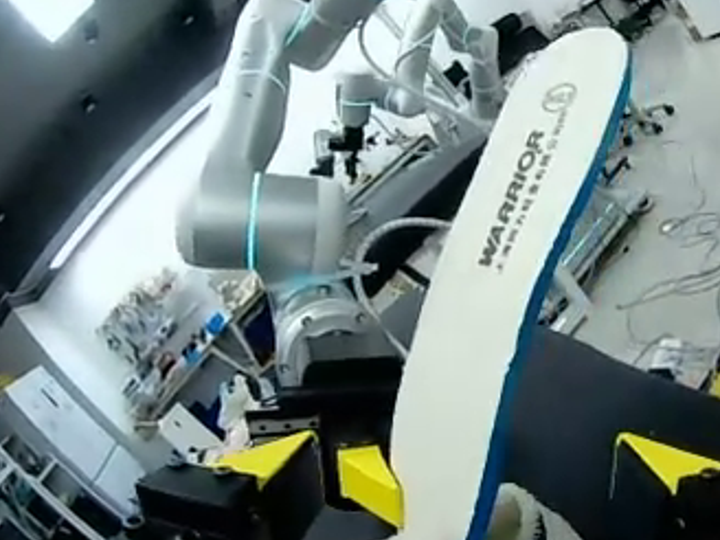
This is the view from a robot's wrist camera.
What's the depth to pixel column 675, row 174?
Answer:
Around 69.1 in
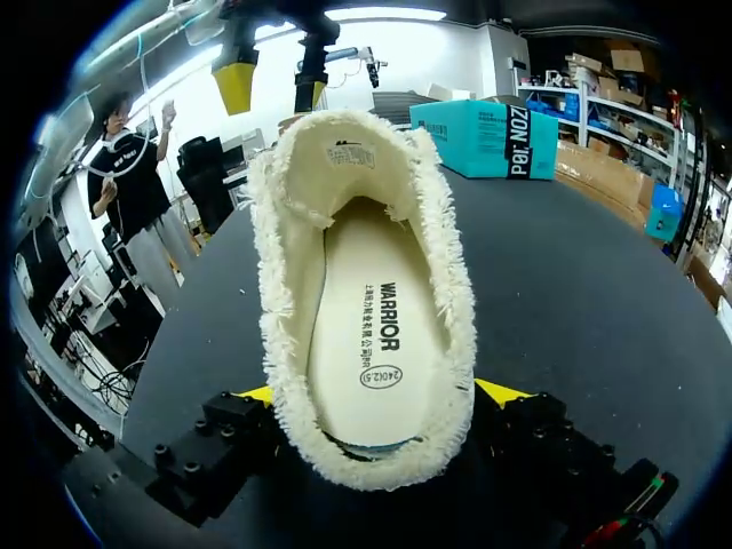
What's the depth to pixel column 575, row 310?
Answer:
Around 5.3 in
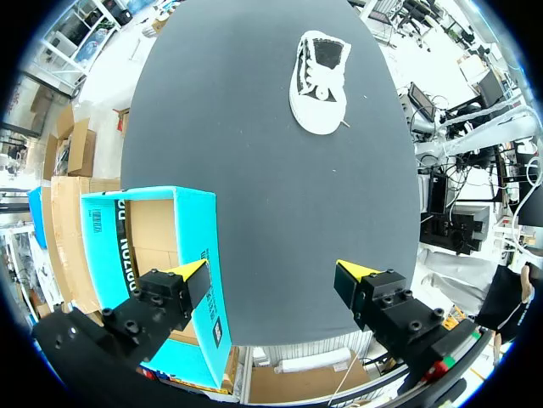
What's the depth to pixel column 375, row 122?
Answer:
Around 12.5 in
